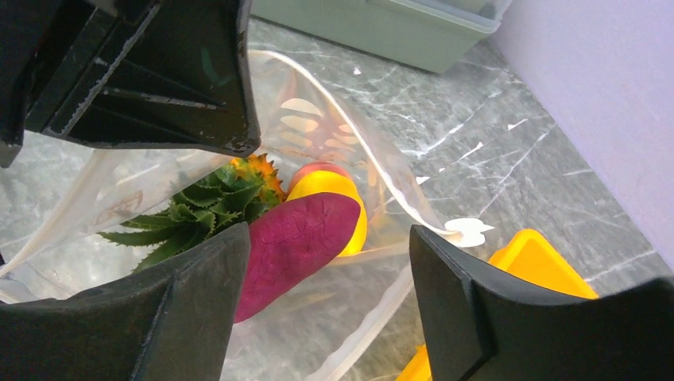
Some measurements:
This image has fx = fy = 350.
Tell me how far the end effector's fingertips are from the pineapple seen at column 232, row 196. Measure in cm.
Around 10.7 cm, I'd say.
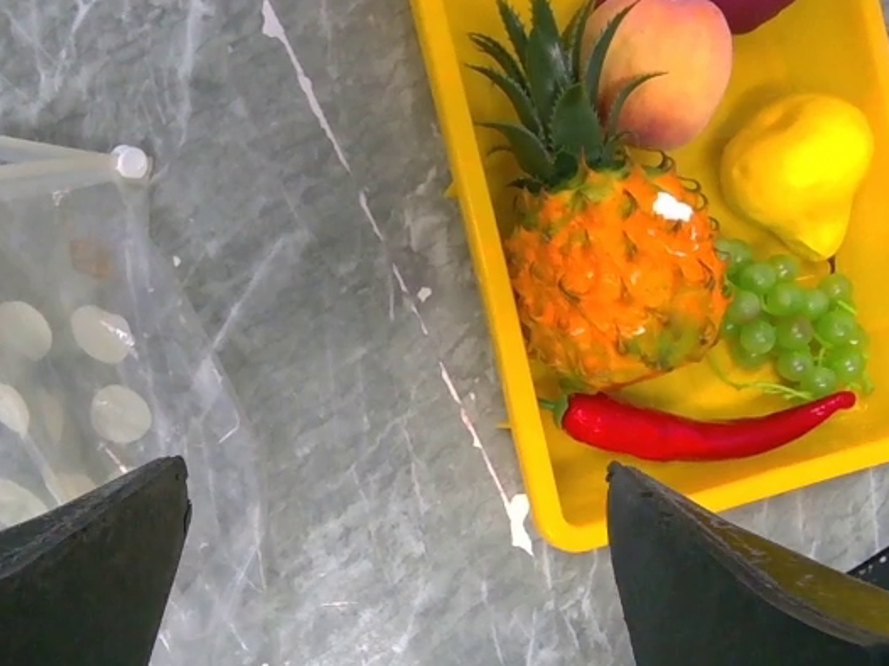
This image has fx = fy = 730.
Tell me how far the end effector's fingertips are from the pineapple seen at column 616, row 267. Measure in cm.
Around 19.4 cm, I'd say.
